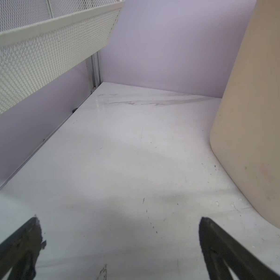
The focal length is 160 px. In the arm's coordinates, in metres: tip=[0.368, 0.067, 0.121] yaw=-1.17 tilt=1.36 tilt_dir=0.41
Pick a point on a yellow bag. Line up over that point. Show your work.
Yellow bag: at (277, 121)
Going straight down, the gripper lands at: (124, 277)
Gap right in the image ≈ 0.153 m
Gap up in the image ≈ 0.085 m
Image right, in the arm's axes = (cos(yaw), sin(yaw)) = (cos(-1.17), sin(-1.17)) = (0.390, -0.921)
Image up, in the arm's axes = (-sin(yaw), cos(yaw)) = (0.921, 0.390)
Move = gap right × image right + gap up × image up = 0.153 × (0.390, -0.921) + 0.085 × (0.921, 0.390) = (0.138, -0.108) m
Goal = tip + move = (0.368, 0.067) + (0.138, -0.108) = (0.506, -0.041) m
Length of the move = √(0.138² + (-0.108)²) = 0.175 m
Already lined up (within 0.02 m)? 0.175 ≥ 0.02, so no
